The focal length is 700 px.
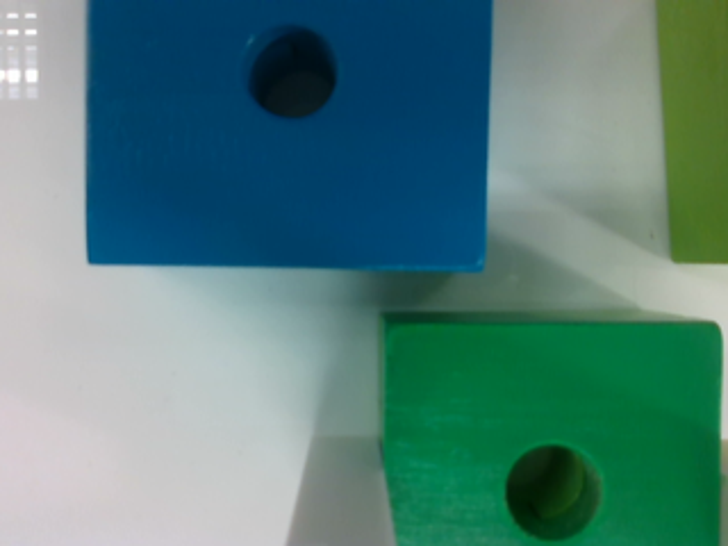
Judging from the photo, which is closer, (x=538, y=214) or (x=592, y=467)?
(x=592, y=467)

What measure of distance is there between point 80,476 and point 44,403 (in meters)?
0.017

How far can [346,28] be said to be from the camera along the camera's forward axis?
120 millimetres

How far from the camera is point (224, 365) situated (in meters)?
0.150

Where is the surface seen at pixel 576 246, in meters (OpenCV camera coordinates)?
(0.046, -0.005, 0.151)

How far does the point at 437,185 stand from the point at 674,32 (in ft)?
0.216

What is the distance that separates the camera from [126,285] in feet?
0.489

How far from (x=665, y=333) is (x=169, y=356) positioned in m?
0.098

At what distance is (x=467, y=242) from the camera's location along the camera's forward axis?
122 mm

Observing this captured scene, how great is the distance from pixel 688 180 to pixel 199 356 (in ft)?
0.354

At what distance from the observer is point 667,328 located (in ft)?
0.399

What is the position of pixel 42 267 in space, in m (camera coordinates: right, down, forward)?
(-0.068, -0.001, 0.148)

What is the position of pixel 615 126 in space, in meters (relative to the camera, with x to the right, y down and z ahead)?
(0.054, -0.031, 0.151)

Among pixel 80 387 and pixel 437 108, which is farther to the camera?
pixel 80 387

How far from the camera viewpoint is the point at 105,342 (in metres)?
0.149

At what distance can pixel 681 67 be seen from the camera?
14.3 cm

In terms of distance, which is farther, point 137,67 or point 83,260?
point 83,260

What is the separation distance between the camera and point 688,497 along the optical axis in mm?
124

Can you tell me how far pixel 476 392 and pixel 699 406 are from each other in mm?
39

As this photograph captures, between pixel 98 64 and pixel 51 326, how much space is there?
5.9cm

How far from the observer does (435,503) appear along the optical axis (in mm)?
123
